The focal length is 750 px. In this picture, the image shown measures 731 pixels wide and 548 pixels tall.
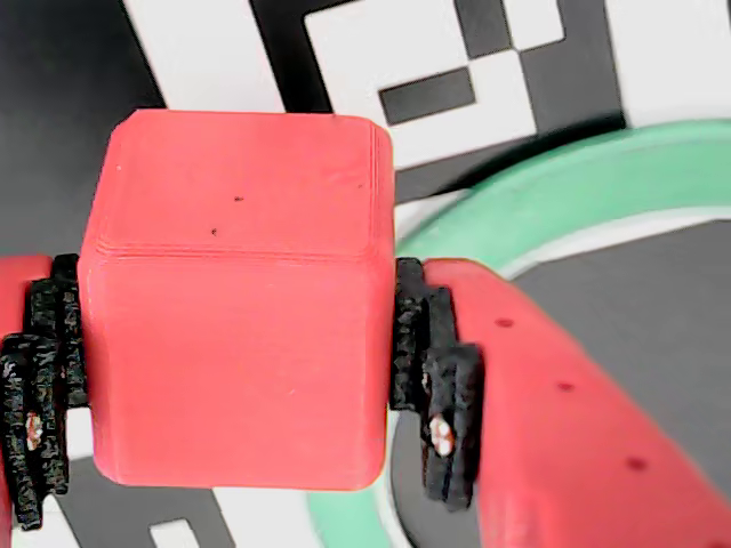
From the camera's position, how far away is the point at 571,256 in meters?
0.089

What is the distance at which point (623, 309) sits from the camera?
93 mm

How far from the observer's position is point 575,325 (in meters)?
0.094

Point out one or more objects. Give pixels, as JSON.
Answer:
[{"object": "ring", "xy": [571, 184]}, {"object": "cube", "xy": [234, 298]}]

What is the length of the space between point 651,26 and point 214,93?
47mm

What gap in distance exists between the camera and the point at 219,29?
0.247ft

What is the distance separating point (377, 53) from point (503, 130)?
0.016 meters

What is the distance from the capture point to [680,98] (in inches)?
3.24

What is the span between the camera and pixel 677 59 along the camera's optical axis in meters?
0.080

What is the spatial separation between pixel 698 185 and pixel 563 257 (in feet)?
0.059

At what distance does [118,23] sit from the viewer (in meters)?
0.074

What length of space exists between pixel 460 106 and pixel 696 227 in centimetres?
3.3

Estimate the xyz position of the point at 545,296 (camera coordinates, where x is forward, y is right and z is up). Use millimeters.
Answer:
(91, 19, -3)

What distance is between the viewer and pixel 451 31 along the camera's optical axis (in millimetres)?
77

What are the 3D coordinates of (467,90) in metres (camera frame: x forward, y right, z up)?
(0.081, 0.008, 0.019)
